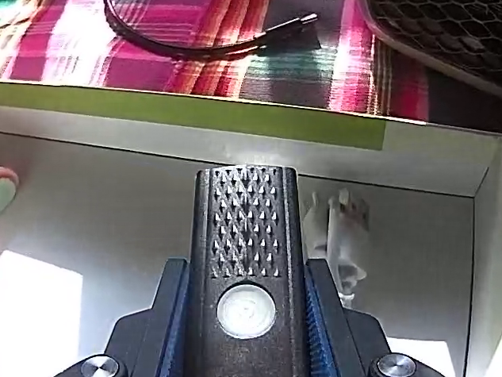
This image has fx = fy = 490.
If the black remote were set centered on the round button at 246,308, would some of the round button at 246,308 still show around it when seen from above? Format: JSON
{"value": "no"}
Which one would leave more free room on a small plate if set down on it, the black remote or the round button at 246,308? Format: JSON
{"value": "the round button"}
